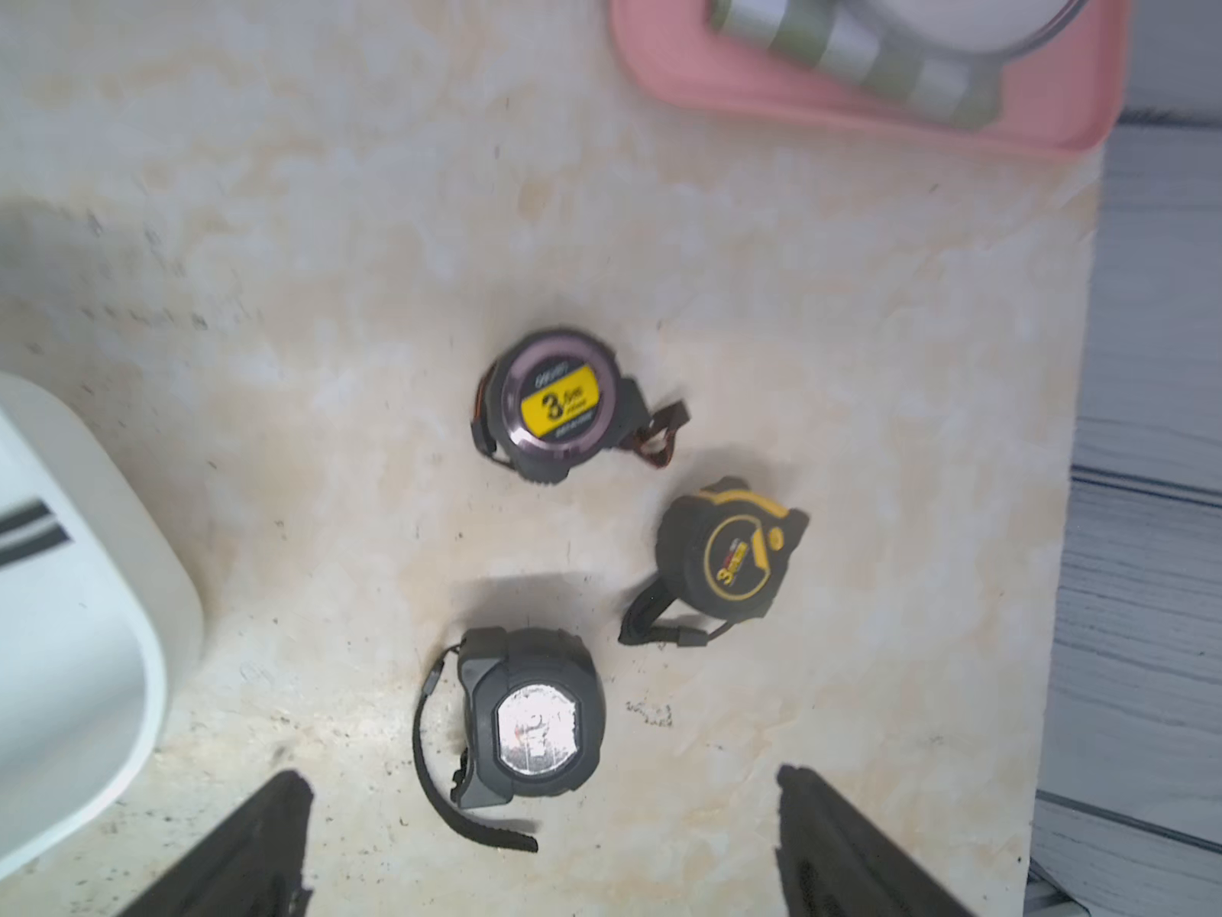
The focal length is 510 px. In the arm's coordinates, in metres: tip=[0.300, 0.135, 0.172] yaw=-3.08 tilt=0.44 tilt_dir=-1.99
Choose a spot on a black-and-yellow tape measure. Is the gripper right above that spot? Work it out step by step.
Black-and-yellow tape measure: pixel (729, 548)
Going straight down, the gripper lands at: (482, 571)
Offset right in the image ≈ 0.112 m
Offset up in the image ≈ 0.013 m
Image right, in the arm's axes = (cos(yaw), sin(yaw)) = (cos(-3.08), sin(-3.08)) = (-0.998, -0.062)
Image up, in the arm's axes = (-sin(yaw), cos(yaw)) = (0.062, -0.998)
Move = offset right · image right + offset up · image up = 0.112 · (-0.998, -0.062) + 0.013 · (0.062, -0.998) = (-0.111, -0.020) m
Goal = tip + move = (0.300, 0.135) + (-0.111, -0.020) = (0.189, 0.115) m
Length of the move = √((-0.111)² + (-0.020)²) = 0.113 m
Lined up (within 0.02 m)? 0.113 ≥ 0.02, so no
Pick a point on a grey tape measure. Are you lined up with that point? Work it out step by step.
Grey tape measure: pixel (532, 718)
Going straight down, the gripper lands at: (482, 571)
Offset right in the image ≈ 0.018 m
Offset up in the image ≈ -0.050 m
Image right, in the arm's axes = (cos(yaw), sin(yaw)) = (cos(-3.08), sin(-3.08)) = (-0.998, -0.062)
Image up, in the arm's axes = (-sin(yaw), cos(yaw)) = (0.062, -0.998)
Move = offset right · image right + offset up · image up = 0.018 · (-0.998, -0.062) + (-0.050) · (0.062, -0.998) = (-0.021, 0.049) m
Goal = tip + move = (0.300, 0.135) + (-0.021, 0.049) = (0.279, 0.184) m
Length of the move = √((-0.021)² + 0.049²) = 0.053 m
Lined up (within 0.02 m)? 0.053 ≥ 0.02, so no
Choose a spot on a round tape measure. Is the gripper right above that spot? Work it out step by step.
Round tape measure: pixel (551, 406)
Going straight down, the gripper lands at: (482, 571)
Offset right in the image ≈ 0.024 m
Offset up in the image ≈ 0.072 m
Image right, in the arm's axes = (cos(yaw), sin(yaw)) = (cos(-3.08), sin(-3.08)) = (-0.998, -0.062)
Image up, in the arm's axes = (-sin(yaw), cos(yaw)) = (0.062, -0.998)
Move = offset right · image right + offset up · image up = 0.024 · (-0.998, -0.062) + 0.072 · (0.062, -0.998) = (-0.019, -0.073) m
Goal = tip + move = (0.300, 0.135) + (-0.019, -0.073) = (0.281, 0.062) m
Length of the move = √((-0.019)² + (-0.073)²) = 0.075 m
Lined up (within 0.02 m)? 0.075 ≥ 0.02, so no
